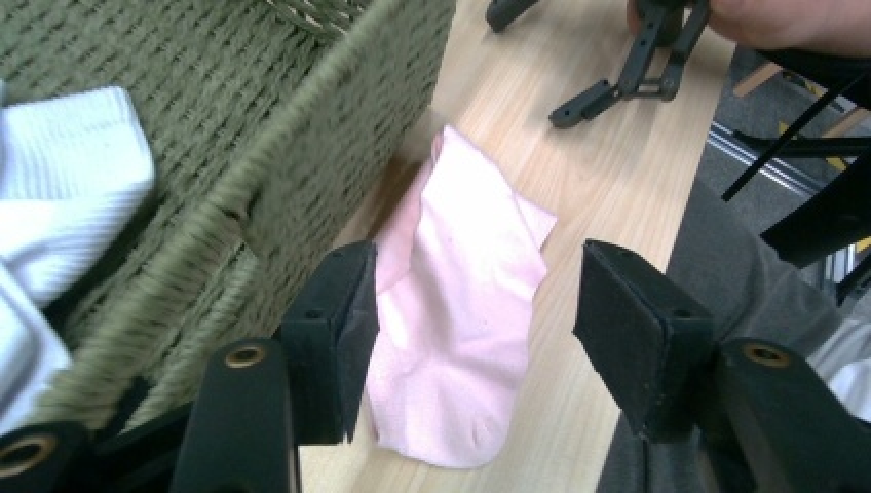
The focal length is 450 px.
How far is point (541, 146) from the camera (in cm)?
28.2
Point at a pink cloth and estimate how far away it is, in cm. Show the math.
Pixel: (461, 272)
Edge pixels: (419, 459), (481, 155)
Apparent size = √((481 - 419)² + (459 - 155)²) = 310 px
Real size ≈ 15.5 cm
Depth = focal length × real size / apparent size = 450 × 15.5 / 310 = 22.5 cm
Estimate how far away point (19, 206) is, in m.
0.178
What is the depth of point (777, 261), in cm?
37.7
